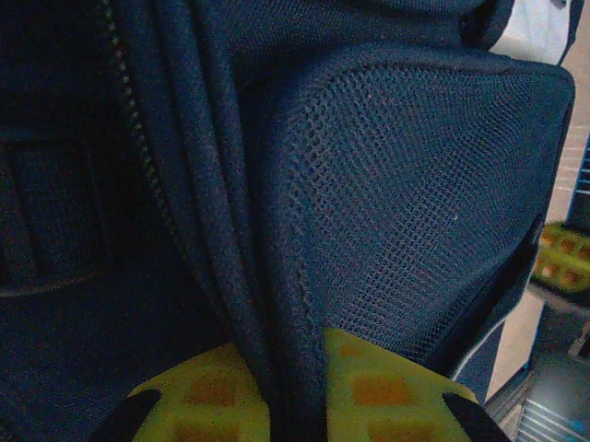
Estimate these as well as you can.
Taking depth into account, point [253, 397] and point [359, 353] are 2.6 centimetres apart.
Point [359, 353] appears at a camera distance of 7.7 centimetres.
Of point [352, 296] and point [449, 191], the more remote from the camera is point [449, 191].
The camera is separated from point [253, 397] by 6.2 centimetres.
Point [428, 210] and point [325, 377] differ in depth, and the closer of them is point [325, 377].
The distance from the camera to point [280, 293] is 7.1 centimetres.
